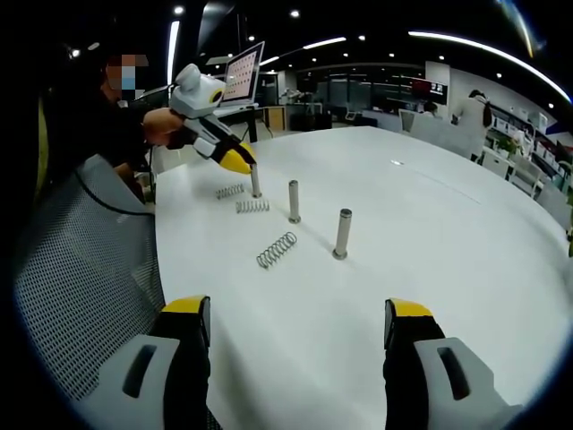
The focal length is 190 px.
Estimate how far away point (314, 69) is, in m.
4.419
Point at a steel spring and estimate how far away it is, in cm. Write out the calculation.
Position in the image: (253, 205)
Edge pixels: (236, 207), (269, 205)
Size in the image = sqrt((269 - 236)**2 + (207 - 205)**2) = 33 px
True size ~ 5.4 cm
Depth = focal length * true size / size in the image = 190 * 5.4 / 33 = 31.1 cm
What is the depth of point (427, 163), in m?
0.490
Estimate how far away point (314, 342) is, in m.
0.129
